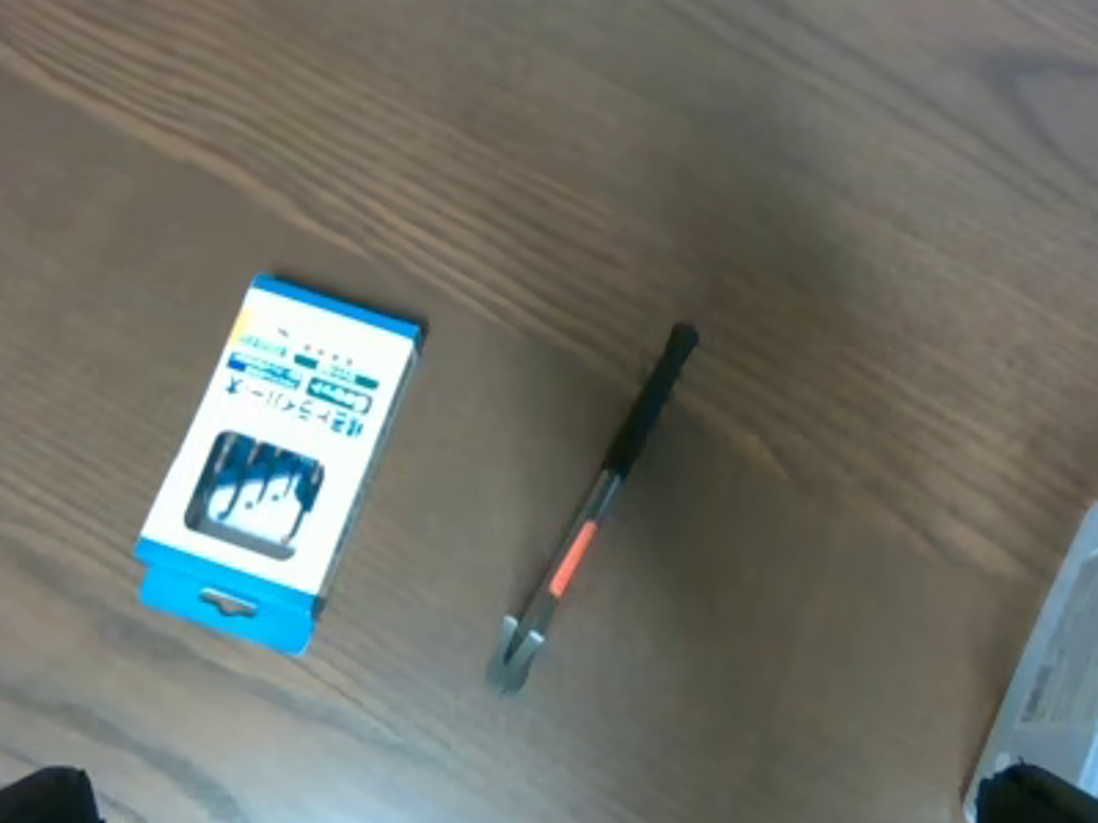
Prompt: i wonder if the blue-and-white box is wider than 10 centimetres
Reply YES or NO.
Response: NO.

